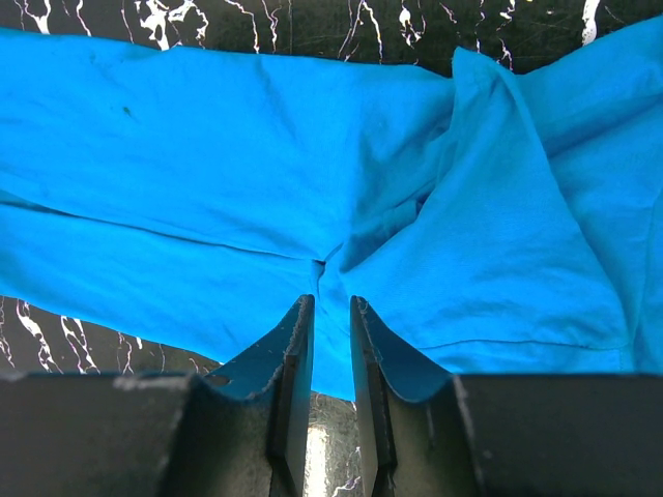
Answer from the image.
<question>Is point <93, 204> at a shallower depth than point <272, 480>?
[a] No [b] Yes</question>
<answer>[a]</answer>
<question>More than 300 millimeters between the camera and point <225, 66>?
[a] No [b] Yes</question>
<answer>[a]</answer>
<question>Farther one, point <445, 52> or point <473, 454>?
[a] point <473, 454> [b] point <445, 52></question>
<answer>[b]</answer>
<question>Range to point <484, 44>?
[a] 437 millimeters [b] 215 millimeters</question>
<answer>[b]</answer>
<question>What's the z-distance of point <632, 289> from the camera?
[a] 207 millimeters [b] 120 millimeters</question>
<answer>[a]</answer>
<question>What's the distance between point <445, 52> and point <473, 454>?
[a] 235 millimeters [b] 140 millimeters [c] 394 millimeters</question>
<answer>[a]</answer>
